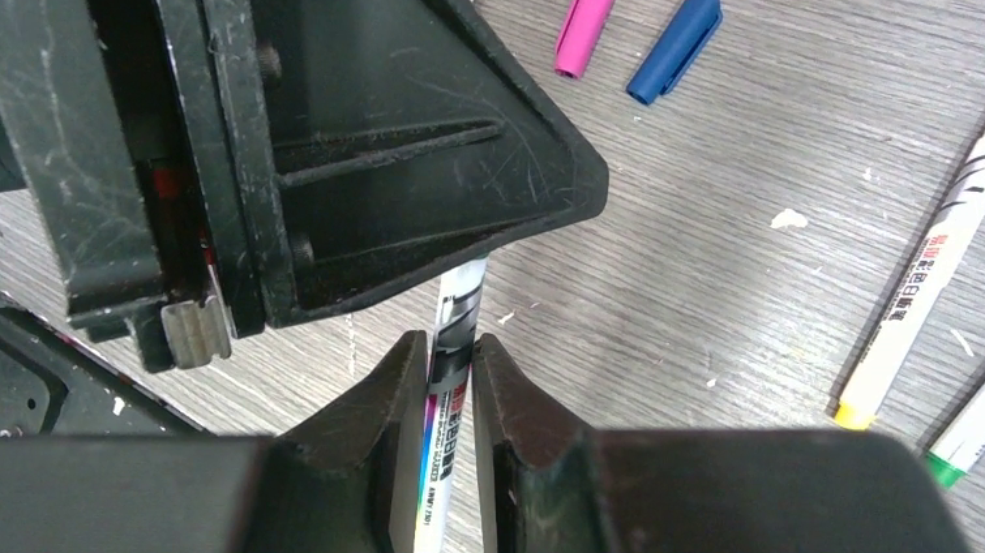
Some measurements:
<question>What direction, left or right, puts the gripper in line with the blue cap?</question>
<answer>right</answer>
<question>In this image, how far are the gripper's fingertips from the pen at pixel x=984, y=168, in mm? Digits only.</question>
<answer>170</answer>
<question>In the direction the gripper is pointing, how far off is the blue cap, in mm? Digits only.</question>
<answer>106</answer>
